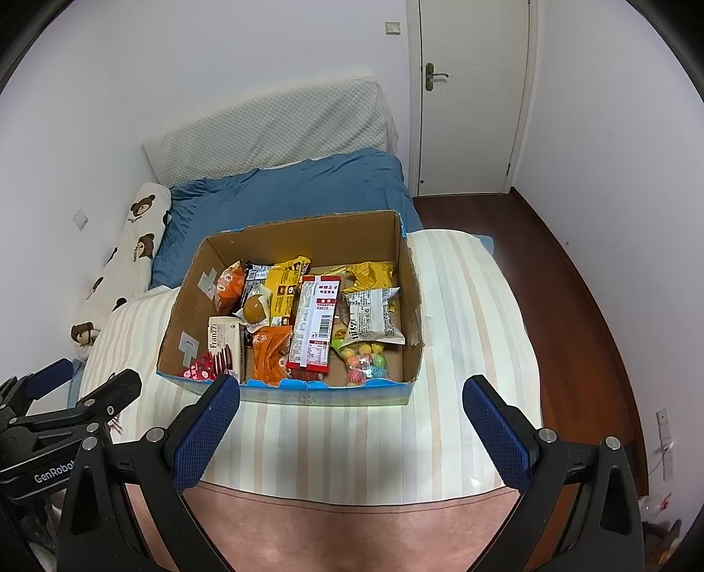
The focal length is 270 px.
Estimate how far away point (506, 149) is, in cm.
160.5
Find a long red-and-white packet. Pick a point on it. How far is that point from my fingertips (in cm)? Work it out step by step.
Where the fingertips would meet: at (352, 374), depth ≈ 12.9 cm
Long red-and-white packet: at (314, 324), depth ≈ 39.8 cm
Ahead = object depth - fingertip depth = 39.8 - 12.9 = 26.9 cm
Right of the fingertips ≈ -5.3 cm
Down from the fingertips ≈ -0.1 cm
Total distance = √(ahead² + right² + down²) = √(26.9² + (-5.3)² + (-0.1)²) = 27.4 cm
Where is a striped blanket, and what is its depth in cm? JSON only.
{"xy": [475, 317], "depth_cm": 40.9}
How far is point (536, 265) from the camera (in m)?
1.50
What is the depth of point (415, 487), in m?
0.29
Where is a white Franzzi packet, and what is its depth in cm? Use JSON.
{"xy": [226, 341], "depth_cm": 39.0}
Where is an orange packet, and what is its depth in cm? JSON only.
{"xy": [270, 352], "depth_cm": 38.2}
